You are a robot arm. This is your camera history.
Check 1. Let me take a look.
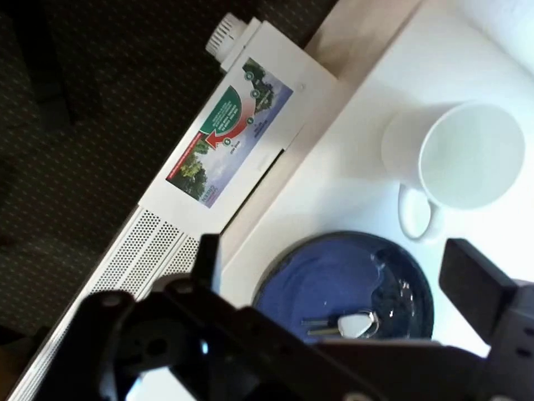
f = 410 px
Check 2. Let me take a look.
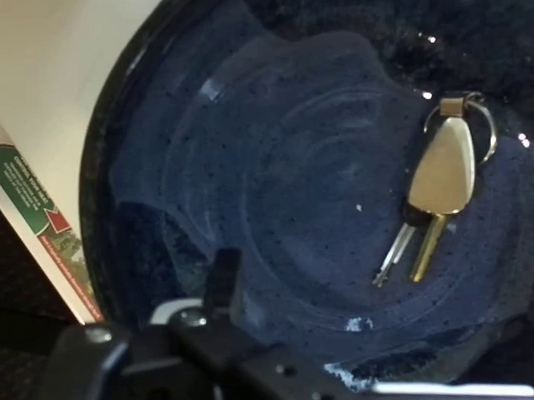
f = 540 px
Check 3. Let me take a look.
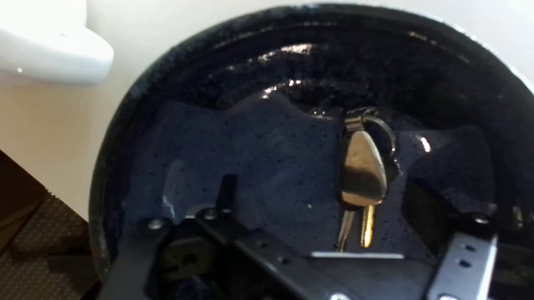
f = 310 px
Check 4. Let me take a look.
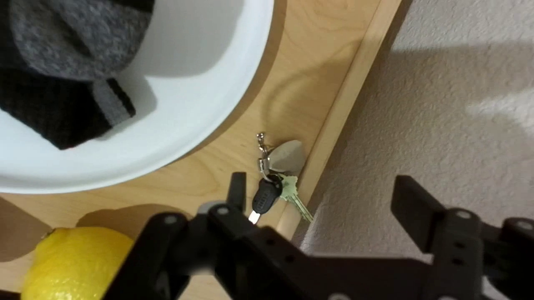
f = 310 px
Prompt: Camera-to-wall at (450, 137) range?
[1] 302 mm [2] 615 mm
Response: 1

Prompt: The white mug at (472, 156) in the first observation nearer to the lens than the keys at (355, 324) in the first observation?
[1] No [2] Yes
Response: 2

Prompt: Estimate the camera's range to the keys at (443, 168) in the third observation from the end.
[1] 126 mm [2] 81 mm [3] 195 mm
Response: 3

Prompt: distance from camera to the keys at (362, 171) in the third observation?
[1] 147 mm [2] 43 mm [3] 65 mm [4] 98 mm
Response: 1

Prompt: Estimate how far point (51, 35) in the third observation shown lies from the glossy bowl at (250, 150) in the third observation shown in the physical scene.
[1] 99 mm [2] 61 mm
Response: 1

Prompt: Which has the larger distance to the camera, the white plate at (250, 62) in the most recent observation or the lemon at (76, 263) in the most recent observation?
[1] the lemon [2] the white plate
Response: 2

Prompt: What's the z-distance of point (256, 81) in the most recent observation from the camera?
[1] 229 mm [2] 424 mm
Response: 1

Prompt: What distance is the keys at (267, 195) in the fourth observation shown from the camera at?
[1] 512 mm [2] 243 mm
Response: 2

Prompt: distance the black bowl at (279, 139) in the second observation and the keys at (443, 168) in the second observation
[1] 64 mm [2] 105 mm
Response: 1

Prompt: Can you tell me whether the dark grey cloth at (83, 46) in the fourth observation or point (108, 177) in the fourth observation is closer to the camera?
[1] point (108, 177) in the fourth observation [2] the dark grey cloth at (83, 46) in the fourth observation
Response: 2

